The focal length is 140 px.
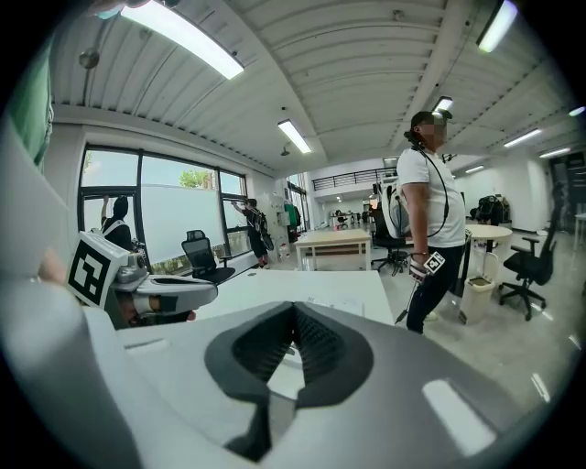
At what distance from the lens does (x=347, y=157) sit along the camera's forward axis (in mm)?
3526

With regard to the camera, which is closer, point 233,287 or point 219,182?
point 233,287

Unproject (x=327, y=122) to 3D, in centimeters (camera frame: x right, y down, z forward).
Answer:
(63.0, -217.1, 219.1)

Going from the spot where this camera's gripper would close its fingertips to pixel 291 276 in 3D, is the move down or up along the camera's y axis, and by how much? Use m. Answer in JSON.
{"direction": "down", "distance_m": 0.182}

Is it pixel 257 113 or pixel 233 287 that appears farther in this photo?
pixel 257 113

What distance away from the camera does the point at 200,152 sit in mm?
2201

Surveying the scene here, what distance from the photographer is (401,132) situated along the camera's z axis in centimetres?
220.3

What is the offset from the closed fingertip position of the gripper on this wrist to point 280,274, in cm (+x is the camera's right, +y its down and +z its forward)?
(-7.7, 18.5, 69.7)

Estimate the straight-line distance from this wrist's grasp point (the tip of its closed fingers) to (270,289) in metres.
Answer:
0.578

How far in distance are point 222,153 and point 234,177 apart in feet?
3.369

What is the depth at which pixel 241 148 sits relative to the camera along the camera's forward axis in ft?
9.153

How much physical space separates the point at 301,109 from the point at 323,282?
8.345ft

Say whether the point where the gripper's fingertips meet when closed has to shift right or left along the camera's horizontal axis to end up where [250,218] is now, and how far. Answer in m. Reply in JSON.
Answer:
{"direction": "left", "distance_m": 0.948}

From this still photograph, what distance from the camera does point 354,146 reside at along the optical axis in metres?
3.197

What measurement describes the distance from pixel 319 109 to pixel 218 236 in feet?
10.908

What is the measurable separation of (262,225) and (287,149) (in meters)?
2.089

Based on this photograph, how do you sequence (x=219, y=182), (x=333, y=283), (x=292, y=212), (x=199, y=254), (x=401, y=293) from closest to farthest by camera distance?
(x=333, y=283) < (x=401, y=293) < (x=199, y=254) < (x=219, y=182) < (x=292, y=212)

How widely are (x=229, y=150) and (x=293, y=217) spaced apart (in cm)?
271.5

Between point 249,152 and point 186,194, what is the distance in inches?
70.64

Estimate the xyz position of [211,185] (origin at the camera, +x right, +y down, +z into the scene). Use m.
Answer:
(-2.013, -1.185, 2.920)

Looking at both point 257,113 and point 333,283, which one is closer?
point 333,283

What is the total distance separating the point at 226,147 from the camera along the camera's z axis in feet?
8.513

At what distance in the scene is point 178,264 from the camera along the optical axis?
7.395 feet

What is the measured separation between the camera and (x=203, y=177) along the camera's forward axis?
2745 millimetres

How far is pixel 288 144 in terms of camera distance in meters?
2.942

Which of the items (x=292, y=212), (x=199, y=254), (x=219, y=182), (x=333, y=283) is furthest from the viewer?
(x=292, y=212)

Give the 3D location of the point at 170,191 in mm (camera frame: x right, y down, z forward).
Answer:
(-2433, -841, 2103)
